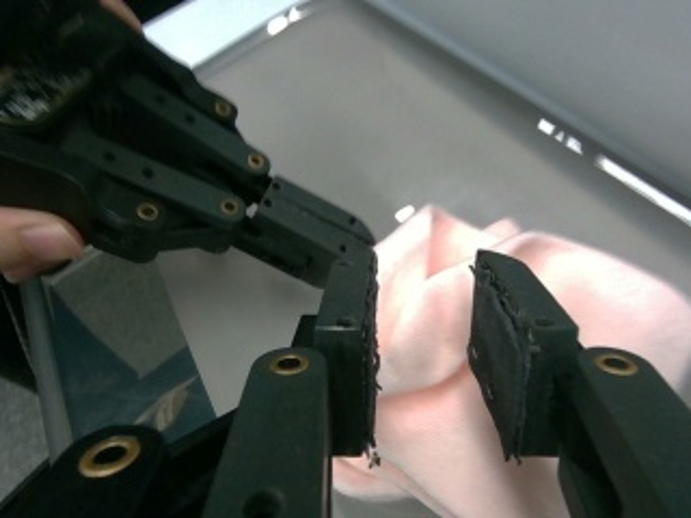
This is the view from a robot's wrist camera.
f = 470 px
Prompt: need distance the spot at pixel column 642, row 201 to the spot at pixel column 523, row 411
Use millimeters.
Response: About 132 mm.

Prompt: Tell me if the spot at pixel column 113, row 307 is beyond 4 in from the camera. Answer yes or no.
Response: Yes.

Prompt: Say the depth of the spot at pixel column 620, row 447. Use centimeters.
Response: About 5.0 cm.

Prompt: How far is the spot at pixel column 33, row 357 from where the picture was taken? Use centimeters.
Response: About 20.9 cm.

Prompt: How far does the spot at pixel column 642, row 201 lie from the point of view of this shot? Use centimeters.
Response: About 16.3 cm.

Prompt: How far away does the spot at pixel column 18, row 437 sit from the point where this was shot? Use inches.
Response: About 40.8 in.

